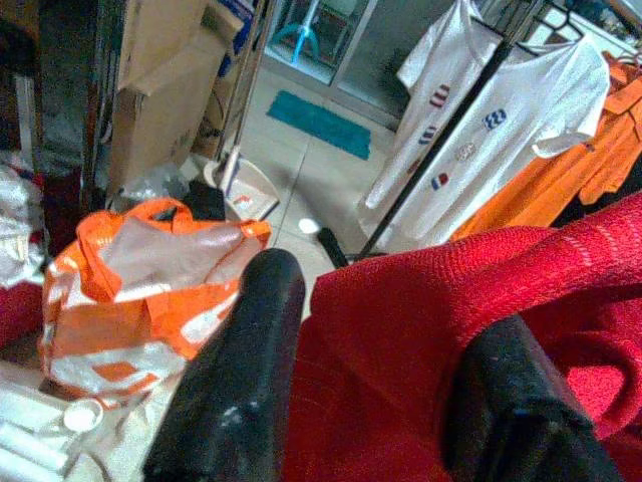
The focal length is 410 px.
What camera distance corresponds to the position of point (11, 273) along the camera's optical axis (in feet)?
2.473

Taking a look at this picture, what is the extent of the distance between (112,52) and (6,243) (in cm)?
40.3

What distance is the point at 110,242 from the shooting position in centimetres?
63.2

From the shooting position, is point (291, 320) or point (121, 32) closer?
point (291, 320)

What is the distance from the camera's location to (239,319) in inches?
2.78

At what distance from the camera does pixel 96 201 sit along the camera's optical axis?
0.777 meters

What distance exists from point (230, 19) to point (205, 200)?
50.4cm

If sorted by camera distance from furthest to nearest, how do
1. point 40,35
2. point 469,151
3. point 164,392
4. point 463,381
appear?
point 469,151
point 164,392
point 40,35
point 463,381

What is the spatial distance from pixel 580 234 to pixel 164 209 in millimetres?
708

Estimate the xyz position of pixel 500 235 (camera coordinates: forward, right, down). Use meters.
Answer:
(0.085, 0.037, -0.001)

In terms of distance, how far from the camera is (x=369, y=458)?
0.100 meters

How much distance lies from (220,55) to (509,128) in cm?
75.4

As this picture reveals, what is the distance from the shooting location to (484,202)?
1016 millimetres

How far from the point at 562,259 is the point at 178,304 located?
0.621 m

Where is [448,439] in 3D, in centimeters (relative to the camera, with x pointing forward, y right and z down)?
(6.5, 2.0, 3.2)

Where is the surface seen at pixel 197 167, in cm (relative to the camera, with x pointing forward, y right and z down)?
(126.7, -39.5, -23.0)

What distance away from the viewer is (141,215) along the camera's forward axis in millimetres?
678

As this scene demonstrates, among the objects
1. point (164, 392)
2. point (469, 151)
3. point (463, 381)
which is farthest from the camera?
point (469, 151)

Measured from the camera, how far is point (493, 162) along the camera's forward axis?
38.49 inches

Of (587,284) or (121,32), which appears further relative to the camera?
(121,32)

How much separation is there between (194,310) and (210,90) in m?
0.707

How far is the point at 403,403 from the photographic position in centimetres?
7.4

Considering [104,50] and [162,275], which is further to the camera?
[162,275]
